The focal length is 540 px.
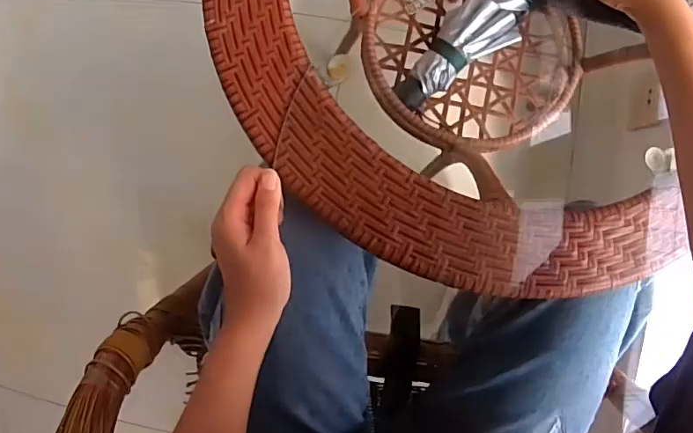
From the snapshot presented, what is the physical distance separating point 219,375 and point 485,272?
21.1 centimetres

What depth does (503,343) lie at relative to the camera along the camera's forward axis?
1.586ft

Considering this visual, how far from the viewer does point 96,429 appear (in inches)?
13.96

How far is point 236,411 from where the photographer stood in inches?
13.96

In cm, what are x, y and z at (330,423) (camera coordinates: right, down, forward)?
(-1.9, 18.3, 45.8)

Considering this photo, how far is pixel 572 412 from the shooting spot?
433 millimetres

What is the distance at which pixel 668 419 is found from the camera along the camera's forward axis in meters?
0.251

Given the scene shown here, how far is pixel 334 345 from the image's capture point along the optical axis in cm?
44.7

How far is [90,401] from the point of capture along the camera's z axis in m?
0.366

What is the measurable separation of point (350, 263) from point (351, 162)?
9.5 centimetres

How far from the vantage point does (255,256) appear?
1.214 ft

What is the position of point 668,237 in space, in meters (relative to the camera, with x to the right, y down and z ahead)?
(0.267, 0.018, 0.395)

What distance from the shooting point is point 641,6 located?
32.1 cm

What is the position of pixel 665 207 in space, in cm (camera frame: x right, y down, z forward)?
(26.4, -0.8, 39.5)
